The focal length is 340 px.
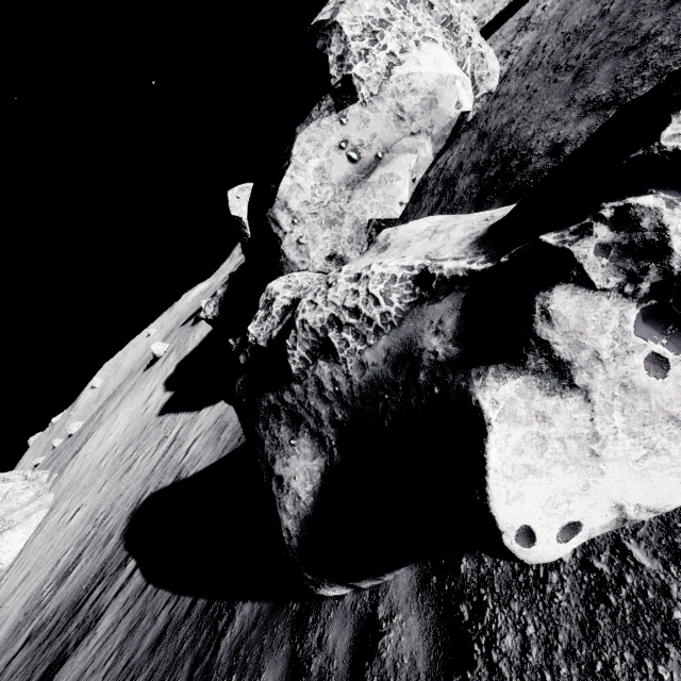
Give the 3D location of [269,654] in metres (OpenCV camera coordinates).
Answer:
(-0.87, 3.88, 4.20)

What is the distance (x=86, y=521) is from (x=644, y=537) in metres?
31.1

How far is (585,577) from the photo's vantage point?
2.32m

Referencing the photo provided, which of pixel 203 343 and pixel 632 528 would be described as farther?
pixel 203 343

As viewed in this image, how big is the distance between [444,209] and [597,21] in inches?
293

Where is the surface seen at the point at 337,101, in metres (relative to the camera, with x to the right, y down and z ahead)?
(-0.10, -9.27, 13.21)

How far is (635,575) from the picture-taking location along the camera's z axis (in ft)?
7.02

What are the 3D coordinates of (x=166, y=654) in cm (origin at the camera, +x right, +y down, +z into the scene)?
(-339, 613, 664)

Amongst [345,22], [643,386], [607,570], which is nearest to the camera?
[643,386]

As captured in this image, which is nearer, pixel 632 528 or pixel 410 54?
pixel 632 528

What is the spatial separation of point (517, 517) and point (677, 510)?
3.70 feet

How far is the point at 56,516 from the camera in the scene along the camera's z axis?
29.6 meters

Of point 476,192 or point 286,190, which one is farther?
point 286,190

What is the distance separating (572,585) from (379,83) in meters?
15.3

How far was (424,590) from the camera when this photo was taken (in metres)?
3.19

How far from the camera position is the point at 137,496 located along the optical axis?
67.2ft

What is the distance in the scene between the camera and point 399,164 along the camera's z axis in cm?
1325

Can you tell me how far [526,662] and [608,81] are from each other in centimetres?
1043

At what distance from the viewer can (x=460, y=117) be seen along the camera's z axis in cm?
1324

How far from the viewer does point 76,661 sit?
10.6 metres

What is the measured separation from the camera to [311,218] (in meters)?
14.1

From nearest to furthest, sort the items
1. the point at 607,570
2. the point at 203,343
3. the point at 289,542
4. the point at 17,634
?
the point at 607,570, the point at 289,542, the point at 17,634, the point at 203,343

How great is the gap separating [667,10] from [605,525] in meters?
11.2
